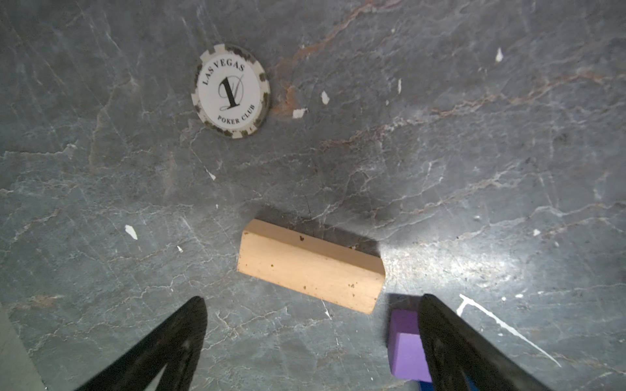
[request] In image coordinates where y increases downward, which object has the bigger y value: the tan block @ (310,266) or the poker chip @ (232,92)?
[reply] The tan block
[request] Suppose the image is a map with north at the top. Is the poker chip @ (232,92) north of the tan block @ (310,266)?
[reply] Yes
